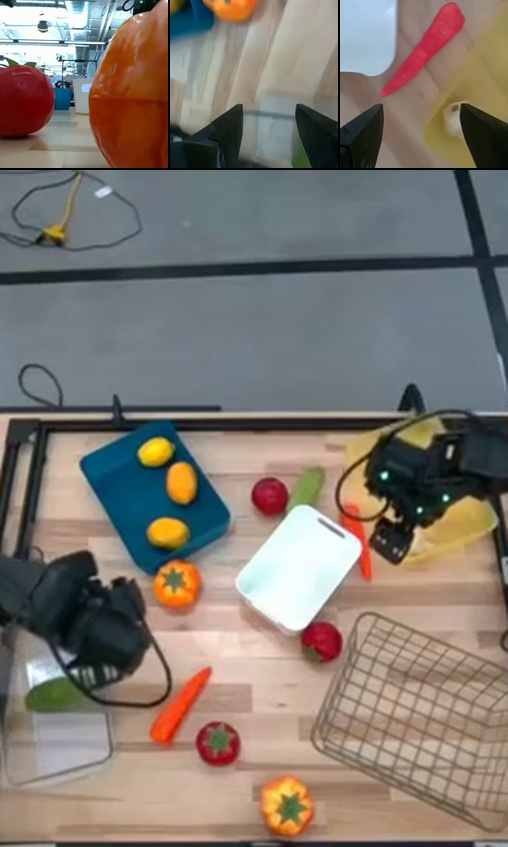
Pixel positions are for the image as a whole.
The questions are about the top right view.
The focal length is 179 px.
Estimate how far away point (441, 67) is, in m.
0.244
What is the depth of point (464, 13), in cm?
23.5
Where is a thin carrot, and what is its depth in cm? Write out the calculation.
Position in the image: (424, 47)
Endpoints: (400, 89), (459, 8)
Size in the image = √((459 - 400)² + (89 - 8)²) = 100 px
True size ≈ 12.0 cm
Distance = focal length × true size / size in the image = 179 × 12.0 / 100 = 21.5 cm
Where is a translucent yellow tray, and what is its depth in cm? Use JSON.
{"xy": [501, 65], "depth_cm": 23.9}
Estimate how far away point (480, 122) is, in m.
0.082
